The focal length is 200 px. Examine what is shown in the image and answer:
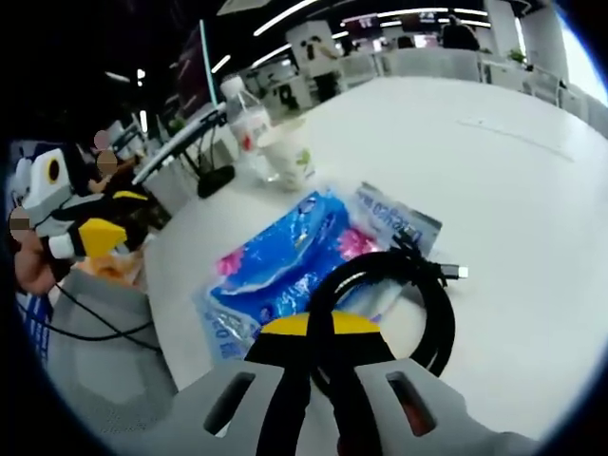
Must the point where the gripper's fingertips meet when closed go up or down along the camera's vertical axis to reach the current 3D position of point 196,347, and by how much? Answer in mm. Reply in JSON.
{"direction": "down", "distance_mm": 70}

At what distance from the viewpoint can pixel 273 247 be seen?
0.564 ft

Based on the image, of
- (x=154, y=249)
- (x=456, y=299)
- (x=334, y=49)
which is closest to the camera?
(x=456, y=299)

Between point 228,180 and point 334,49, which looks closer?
point 228,180

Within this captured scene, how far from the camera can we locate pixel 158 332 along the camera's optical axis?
17.4cm

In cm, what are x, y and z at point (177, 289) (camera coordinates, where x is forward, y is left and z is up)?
(21.8, 18.5, -9.1)

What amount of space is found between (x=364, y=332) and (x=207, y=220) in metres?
0.310

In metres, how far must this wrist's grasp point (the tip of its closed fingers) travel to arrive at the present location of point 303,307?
0.021

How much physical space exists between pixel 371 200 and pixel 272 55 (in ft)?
15.581

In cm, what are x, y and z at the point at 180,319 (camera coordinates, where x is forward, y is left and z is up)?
(17.9, 15.7, -11.5)

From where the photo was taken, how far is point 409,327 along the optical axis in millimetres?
112

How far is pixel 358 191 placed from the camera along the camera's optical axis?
203mm

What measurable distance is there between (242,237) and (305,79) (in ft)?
12.631

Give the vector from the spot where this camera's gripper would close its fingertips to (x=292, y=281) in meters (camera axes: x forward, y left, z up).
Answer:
(0.016, 0.027, 0.012)

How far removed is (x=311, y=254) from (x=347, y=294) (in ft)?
0.132

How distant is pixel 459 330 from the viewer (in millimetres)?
95

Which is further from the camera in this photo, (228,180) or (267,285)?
(228,180)

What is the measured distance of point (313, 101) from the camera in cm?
333.1

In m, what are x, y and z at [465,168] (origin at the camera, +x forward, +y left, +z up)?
(0.190, -0.189, 0.067)

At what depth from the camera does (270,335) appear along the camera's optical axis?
81 mm

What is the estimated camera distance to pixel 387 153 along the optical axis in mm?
265

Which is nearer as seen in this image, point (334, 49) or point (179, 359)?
point (179, 359)

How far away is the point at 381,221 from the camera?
0.166 metres

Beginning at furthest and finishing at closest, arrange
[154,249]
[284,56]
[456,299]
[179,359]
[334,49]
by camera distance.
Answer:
[284,56] → [334,49] → [154,249] → [179,359] → [456,299]

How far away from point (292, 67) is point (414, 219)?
4501 mm

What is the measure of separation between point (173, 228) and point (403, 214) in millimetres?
417

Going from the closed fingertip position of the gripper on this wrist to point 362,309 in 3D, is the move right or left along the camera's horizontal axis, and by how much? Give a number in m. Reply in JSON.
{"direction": "right", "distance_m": 0.023}
